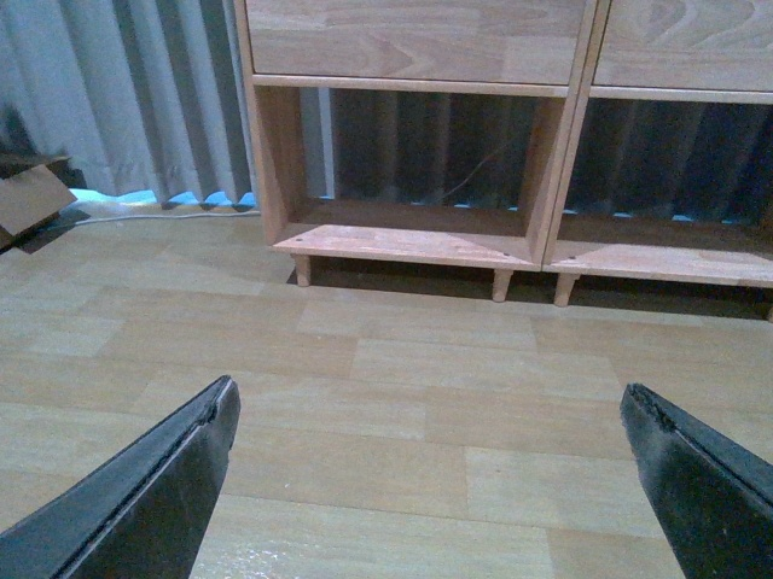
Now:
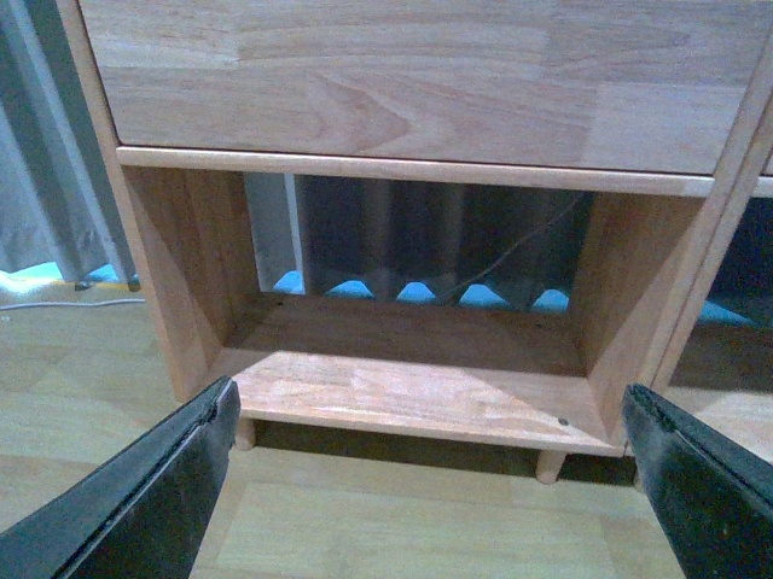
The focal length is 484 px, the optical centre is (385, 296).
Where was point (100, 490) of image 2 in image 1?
on the gripper
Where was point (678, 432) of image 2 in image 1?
on the gripper
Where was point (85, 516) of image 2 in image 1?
on the gripper
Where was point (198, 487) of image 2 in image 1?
on the gripper
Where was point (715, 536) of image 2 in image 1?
on the gripper
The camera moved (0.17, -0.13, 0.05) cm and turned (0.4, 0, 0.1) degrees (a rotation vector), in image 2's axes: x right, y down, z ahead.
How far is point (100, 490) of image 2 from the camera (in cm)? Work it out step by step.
Same point in image 1: it moves with the camera, so can't triangulate
Estimated depth: about 6.8 cm
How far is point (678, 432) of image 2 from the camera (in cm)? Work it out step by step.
Same point in image 1: it moves with the camera, so can't triangulate
Estimated depth: about 8.4 cm
